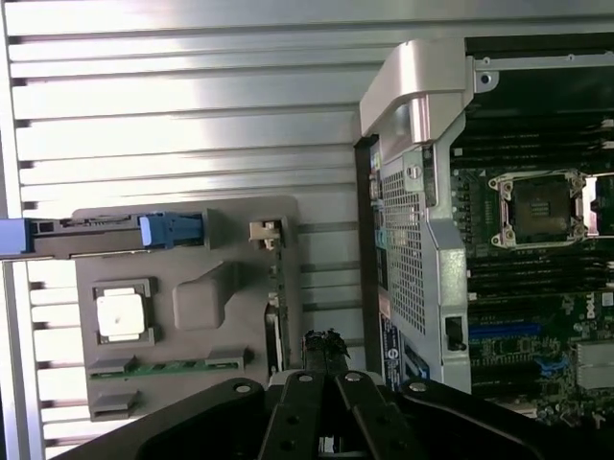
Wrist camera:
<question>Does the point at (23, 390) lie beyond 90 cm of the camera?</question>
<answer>Nope</answer>
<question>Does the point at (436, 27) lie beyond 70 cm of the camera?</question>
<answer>Nope</answer>
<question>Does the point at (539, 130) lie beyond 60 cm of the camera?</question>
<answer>Nope</answer>
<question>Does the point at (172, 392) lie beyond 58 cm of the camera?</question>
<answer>Nope</answer>
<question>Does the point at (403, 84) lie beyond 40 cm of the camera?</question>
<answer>Nope</answer>
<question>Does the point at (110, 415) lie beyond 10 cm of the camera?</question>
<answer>Yep</answer>
